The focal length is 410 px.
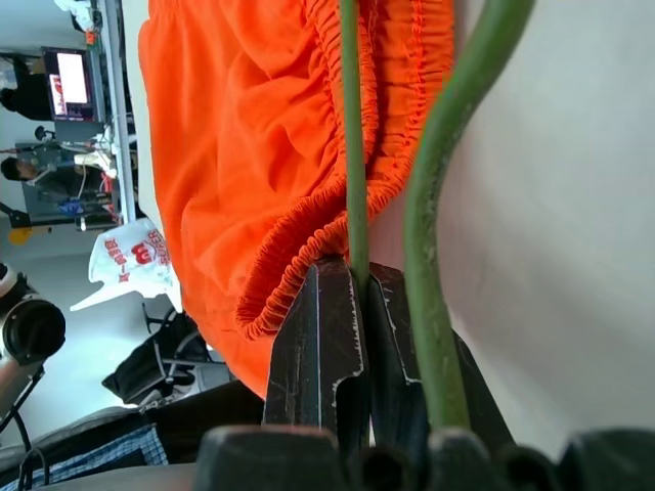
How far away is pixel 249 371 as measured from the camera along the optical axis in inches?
6.49

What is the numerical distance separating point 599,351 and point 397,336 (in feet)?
0.19

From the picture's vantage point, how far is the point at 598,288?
0.293 ft

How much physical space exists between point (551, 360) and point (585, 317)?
1.4cm

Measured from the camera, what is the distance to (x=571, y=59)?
0.09 m

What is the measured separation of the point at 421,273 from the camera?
2.45 inches

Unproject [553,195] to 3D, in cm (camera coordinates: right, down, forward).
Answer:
(5.4, -1.1, 9.4)

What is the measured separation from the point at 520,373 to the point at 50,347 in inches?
19.11

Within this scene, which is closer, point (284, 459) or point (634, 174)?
point (284, 459)

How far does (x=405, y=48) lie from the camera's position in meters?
0.10

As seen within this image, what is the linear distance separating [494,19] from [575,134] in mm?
43

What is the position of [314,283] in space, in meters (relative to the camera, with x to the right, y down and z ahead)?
(-0.001, 0.007, 0.075)

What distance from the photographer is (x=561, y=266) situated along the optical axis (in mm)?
94

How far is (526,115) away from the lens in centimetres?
9.7

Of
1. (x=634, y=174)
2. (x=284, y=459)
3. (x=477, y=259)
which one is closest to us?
(x=284, y=459)

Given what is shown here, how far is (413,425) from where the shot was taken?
5.9 cm

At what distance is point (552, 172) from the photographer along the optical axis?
3.67 inches

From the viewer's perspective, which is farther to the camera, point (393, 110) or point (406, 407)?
point (393, 110)

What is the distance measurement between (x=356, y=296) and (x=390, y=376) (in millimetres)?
15

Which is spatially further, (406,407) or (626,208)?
(626,208)

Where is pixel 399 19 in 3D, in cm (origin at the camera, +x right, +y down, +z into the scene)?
(1.9, -5.4, 9.7)

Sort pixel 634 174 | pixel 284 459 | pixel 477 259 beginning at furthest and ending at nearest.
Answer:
1. pixel 477 259
2. pixel 634 174
3. pixel 284 459

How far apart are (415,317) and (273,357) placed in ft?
0.08
